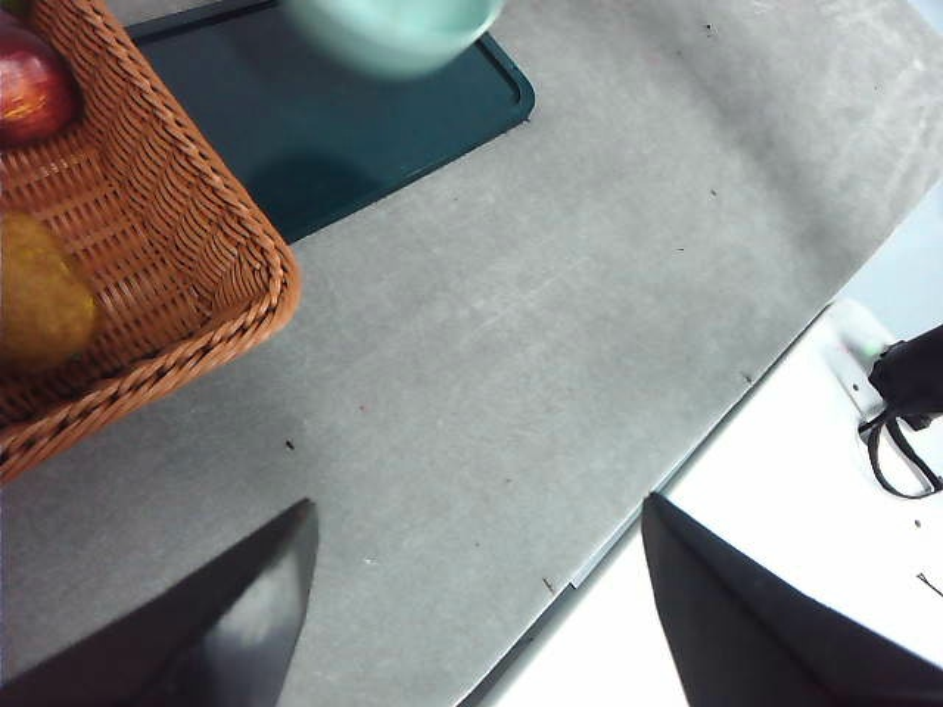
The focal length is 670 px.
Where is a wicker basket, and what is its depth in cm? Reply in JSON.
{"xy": [149, 265], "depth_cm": 34.6}
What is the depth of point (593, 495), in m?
0.399
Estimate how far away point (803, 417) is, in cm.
48.4
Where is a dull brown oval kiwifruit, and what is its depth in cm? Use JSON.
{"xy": [39, 308], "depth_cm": 27.1}
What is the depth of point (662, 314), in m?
0.475
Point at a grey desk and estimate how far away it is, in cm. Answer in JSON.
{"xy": [560, 296], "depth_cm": 44.7}
